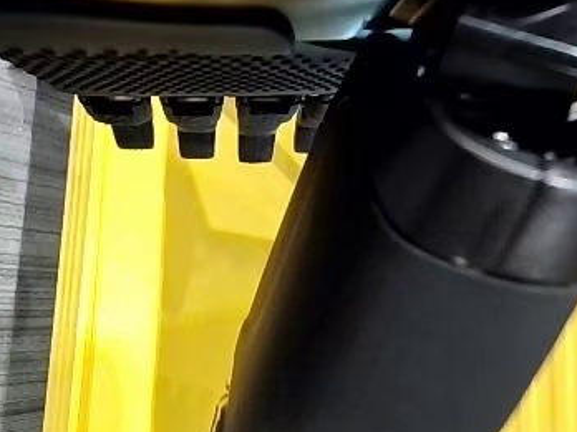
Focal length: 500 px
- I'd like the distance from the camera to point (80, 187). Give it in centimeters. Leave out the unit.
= 47.5
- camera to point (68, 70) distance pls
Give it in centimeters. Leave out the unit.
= 8.0
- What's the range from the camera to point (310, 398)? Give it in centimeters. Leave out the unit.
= 7.3
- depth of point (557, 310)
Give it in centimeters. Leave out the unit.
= 6.7
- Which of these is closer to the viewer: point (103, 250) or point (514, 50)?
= point (514, 50)
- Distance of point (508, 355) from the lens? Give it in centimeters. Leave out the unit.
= 6.9
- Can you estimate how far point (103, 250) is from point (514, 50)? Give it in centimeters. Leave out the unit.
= 45.5
